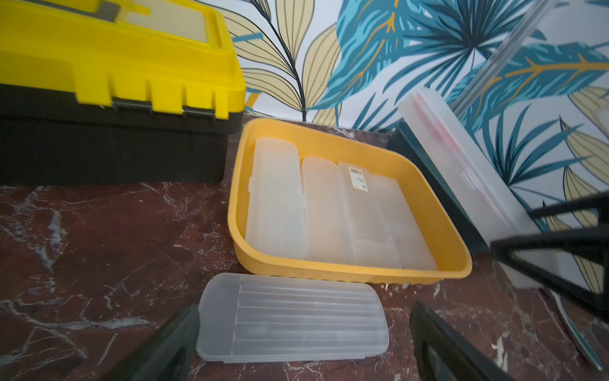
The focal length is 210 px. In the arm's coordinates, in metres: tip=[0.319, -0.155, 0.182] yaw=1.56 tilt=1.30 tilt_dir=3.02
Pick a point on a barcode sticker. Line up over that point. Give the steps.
Barcode sticker: at (357, 178)
Where the gripper would land: (240, 373)
Error right in the image ≈ 0.161 m
Error up in the image ≈ 0.280 m
Image right, in the arm's axes = (cos(yaw), sin(yaw)) = (cos(1.56), sin(1.56)) = (0.011, 1.000)
Image up, in the arm's axes = (-sin(yaw), cos(yaw)) = (-1.000, 0.011)
Move = error right * image right + error up * image up = 0.161 * (0.011, 1.000) + 0.280 * (-1.000, 0.011) = (-0.278, 0.164) m
New position = tip + move = (0.319, -0.155) + (-0.278, 0.164) = (0.041, 0.009) m
Length of the move = sqrt((-0.278)^2 + 0.164^2) = 0.323 m
Lined up already (within 0.02 m)? 0.323 >= 0.02, so no
